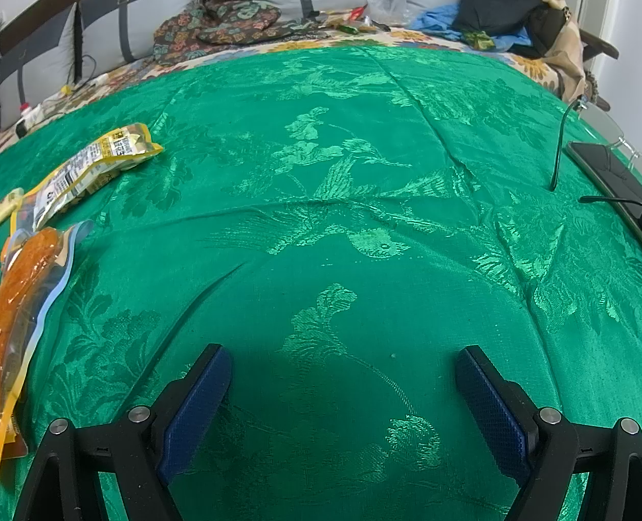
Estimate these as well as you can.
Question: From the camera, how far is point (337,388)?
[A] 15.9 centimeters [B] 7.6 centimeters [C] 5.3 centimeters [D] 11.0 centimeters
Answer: D

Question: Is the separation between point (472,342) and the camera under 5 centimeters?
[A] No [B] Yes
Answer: A

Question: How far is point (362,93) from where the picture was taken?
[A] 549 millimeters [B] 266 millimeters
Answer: B

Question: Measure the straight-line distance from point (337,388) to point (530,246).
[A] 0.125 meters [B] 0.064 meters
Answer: A

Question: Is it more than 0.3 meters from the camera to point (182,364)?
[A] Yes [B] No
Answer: B

